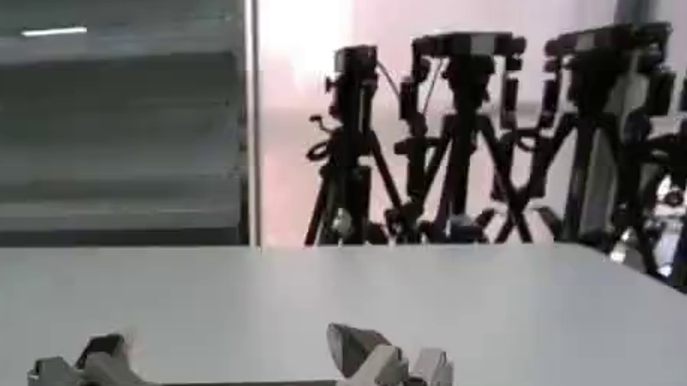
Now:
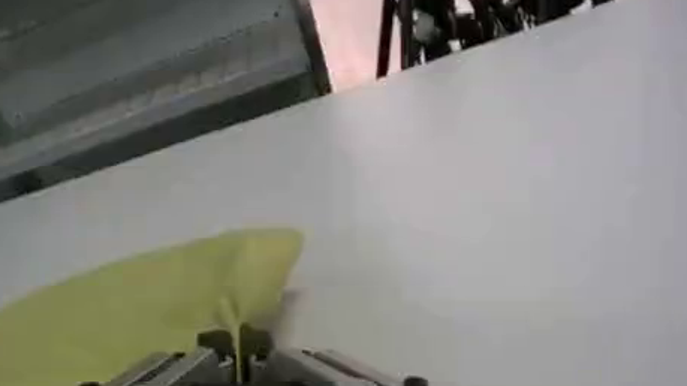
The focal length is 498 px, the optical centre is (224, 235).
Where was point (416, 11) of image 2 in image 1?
[342, 208]
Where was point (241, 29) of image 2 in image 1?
[198, 175]
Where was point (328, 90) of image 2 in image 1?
[249, 244]
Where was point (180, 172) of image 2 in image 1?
[78, 270]
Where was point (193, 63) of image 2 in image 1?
[146, 189]
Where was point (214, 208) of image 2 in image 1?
[88, 306]
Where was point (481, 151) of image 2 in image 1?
[309, 322]
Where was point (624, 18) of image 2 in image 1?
[455, 260]
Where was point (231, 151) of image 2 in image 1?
[128, 266]
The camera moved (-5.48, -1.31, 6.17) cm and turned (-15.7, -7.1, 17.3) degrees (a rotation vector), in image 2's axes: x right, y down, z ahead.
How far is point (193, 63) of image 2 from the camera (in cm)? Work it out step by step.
Same point in image 1: (146, 189)
Lens distortion: small
Corrected for the turn = (146, 189) rotated by (15.7, 7.1, -17.3) degrees = (173, 66)
Shift in x = 173 - 193 = -20 px
Pixels from centre = 173 - 224 = -51 px
Depth = (focal length * move right - pixels from centre * move ahead) / shift = (498 * (-5.48) - (-51) * 6.17) / (-20) = (-2729.04 - (-314.67)) / (-20) = -2414.37 / (-20) = 120.7 cm
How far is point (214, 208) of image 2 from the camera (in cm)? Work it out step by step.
Same point in image 1: (88, 306)
Lens distortion: small
Corrected for the turn = (88, 306) rotated by (15.7, 7.1, -17.3) degrees = (159, 198)
Shift in x = 159 - 214 = -55 px
Pixels from centre = 159 - 224 = -65 px
Depth = (focal length * move right - pixels from centre * move ahead) / shift = (498 * (-5.48) - (-65) * 6.17) / (-55) = (-2729.04 - (-401.05)) / (-55) = -2327.99 / (-55) = 42.3 cm
